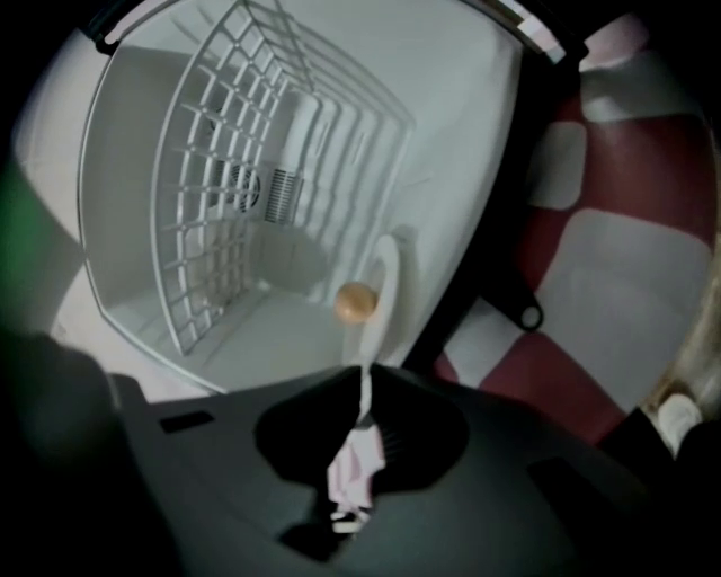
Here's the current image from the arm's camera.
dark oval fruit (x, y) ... not in view
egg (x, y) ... [355, 301]
